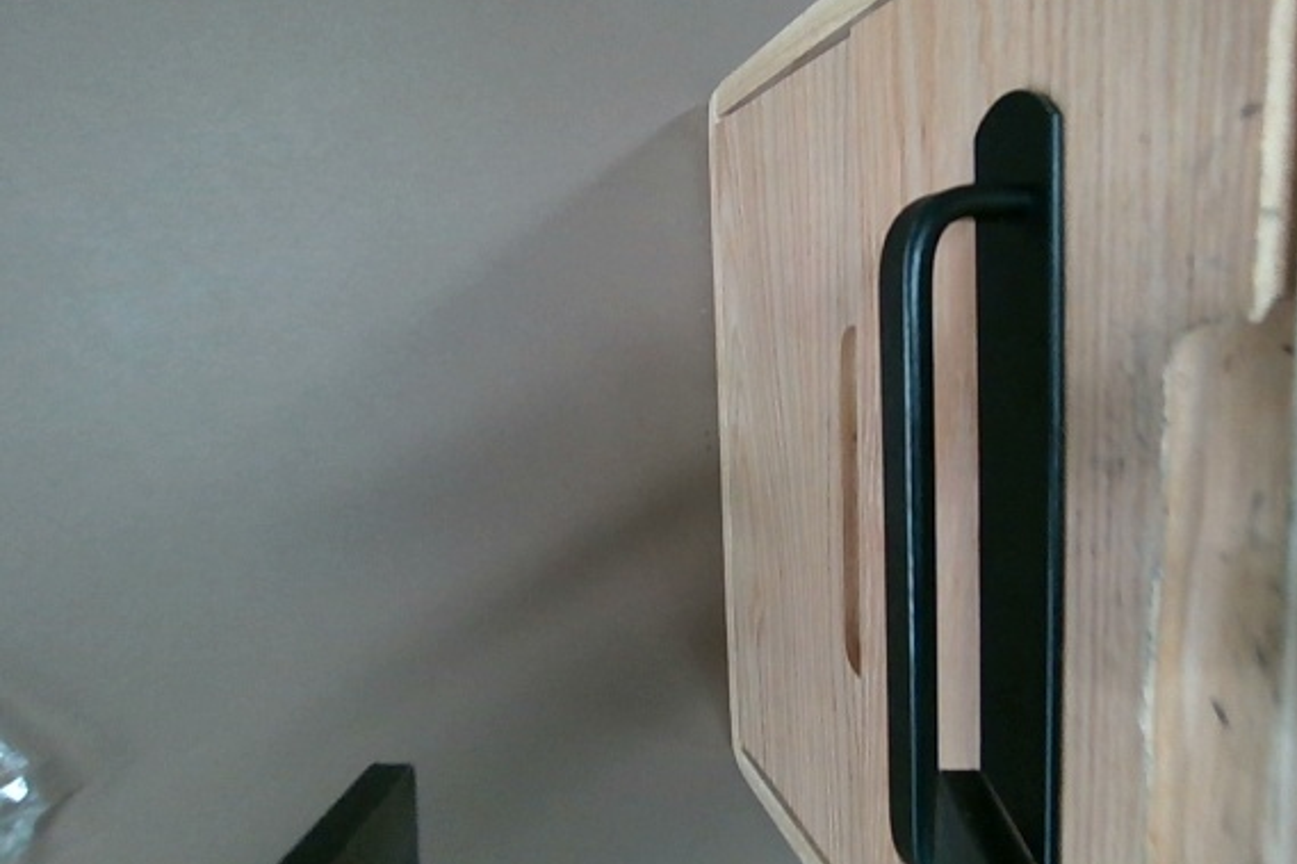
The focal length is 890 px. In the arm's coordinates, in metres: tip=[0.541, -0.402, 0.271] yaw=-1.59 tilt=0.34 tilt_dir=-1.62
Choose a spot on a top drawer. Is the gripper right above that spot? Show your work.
Top drawer: pixel (1118, 466)
Going straight down, the gripper lands at: (517, 474)
Gap right in the image ≈ 0.086 m
Gap up in the image ≈ 0.048 m
Image right, in the arm's axes = (cos(yaw), sin(yaw)) = (cos(-1.59), sin(-1.59)) = (-0.019, -1.000)
Image up, in the arm's axes = (-sin(yaw), cos(yaw)) = (1.000, -0.019)
Move = gap right · image right + gap up · image up = 0.086 · (-0.019, -1.000) + 0.048 · (1.000, -0.019) = (0.046, -0.087) m
Target = tip + move = (0.541, -0.402) + (0.046, -0.087) = (0.587, -0.489) m
Length of the move = √(0.046² + (-0.087)²) = 0.098 m
Lined up (within 0.02 m)? 0.098 ≥ 0.02, so no
